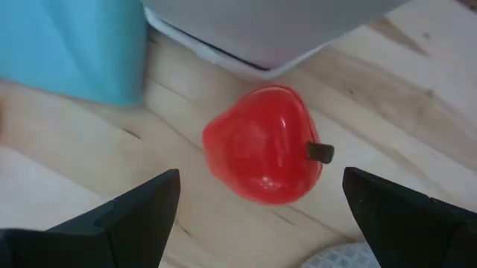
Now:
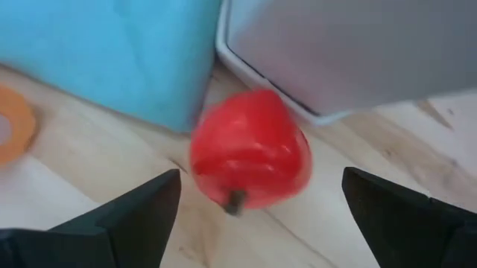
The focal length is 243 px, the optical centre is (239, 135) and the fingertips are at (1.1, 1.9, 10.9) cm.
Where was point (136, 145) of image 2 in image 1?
[91, 122]
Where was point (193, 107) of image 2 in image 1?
[133, 82]
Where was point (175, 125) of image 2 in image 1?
[119, 101]
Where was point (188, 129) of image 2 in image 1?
[131, 101]
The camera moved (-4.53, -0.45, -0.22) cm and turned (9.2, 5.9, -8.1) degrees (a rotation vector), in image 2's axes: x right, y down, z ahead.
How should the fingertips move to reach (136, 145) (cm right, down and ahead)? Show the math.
Match in image 1: (91, 122)
Lens distortion: small
Without the rotation = (91, 122) rotated by (-9.2, -5.9, 8.1) degrees = (56, 137)
Disparity in x = 56 - 136 = -80 px
Pixels from centre = 56 - 239 = -183 px
Depth = (focal length * move right - pixels from centre * move ahead) / disparity = (243 * (-4.53) - (-183) * (-0.22)) / (-80) = (-1100.79 - 40.26) / (-80) = -1141.05 / (-80) = 14.3 cm
Right of the camera = (x - centre x) * depth / focal length = (136 - 239) * 14.3 / 243 = -6.1 cm
Down from the camera = (y - centre y) * depth / focal length = (145 - 135) * 14.3 / 243 = 0.6 cm
Offset = (right, down, depth) - fingertips = (-6.1, 0.6, 14.3) - (1.1, 1.9, 10.9) = (-7.2, -1.3, 3.4) cm
Is that point where the fingertips would close? no
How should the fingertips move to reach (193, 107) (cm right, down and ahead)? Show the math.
Match in image 1: (133, 82)
Lens distortion: small
Without the rotation = (133, 82) rotated by (-9.2, -5.9, 8.1) degrees = (111, 104)
Disparity in x = 111 - 193 = -82 px
Pixels from centre = 111 - 239 = -128 px
Depth = (focal length * move right - pixels from centre * move ahead) / disparity = (243 * (-4.53) - (-128) * (-0.22)) / (-82) = (-1100.79 - 28.16) / (-82) = -1128.95 / (-82) = 13.8 cm
Right of the camera = (x - centre x) * depth / focal length = (193 - 239) * 13.8 / 243 = -2.6 cm
Down from the camera = (y - centre y) * depth / focal length = (107 - 135) * 13.8 / 243 = -1.6 cm
Offset = (right, down, depth) - fingertips = (-2.6, -1.6, 13.8) - (1.1, 1.9, 10.9) = (-3.7, -3.5, 2.9) cm
Is that point where the fingertips would close? no
